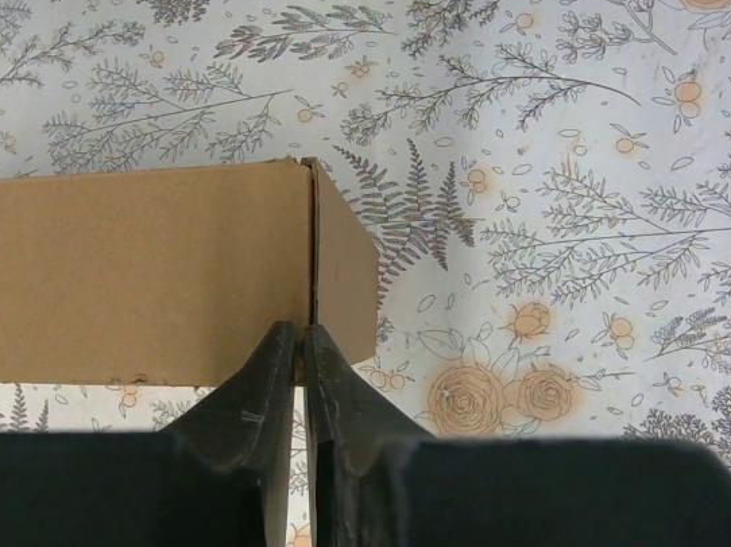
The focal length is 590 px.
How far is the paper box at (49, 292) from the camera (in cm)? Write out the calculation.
Actual size ≈ 6.0 cm
Opposite edges: (42, 177), (55, 382)
Apparent size = √((55 − 42)² + (382 − 177)²) = 205 px
Distance = focal length × actual size ÷ apparent size = 590 × 6.0 ÷ 205 = 17.3 cm
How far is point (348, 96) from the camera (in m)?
0.34
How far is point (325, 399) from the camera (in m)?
0.09
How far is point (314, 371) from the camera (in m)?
0.11
